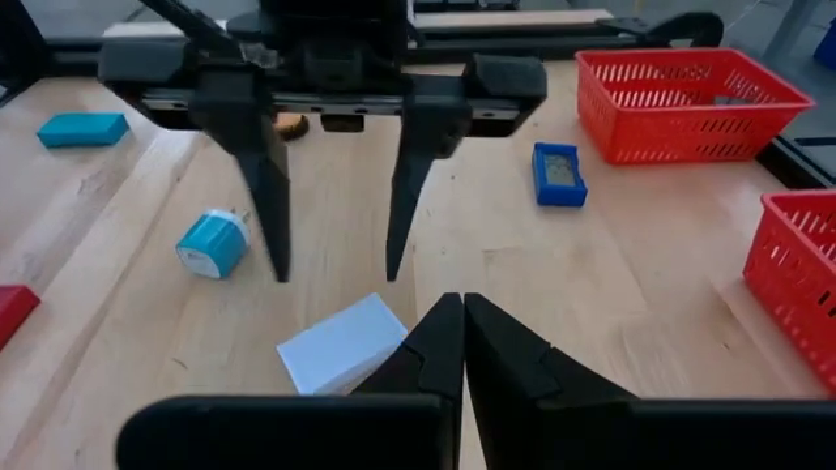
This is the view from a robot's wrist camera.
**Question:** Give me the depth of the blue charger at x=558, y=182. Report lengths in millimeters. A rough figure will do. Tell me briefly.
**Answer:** Around 323 millimetres.

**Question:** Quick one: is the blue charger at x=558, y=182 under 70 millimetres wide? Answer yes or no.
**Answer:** yes

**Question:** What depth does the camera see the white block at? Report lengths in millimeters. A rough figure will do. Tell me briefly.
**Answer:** Close to 217 millimetres.

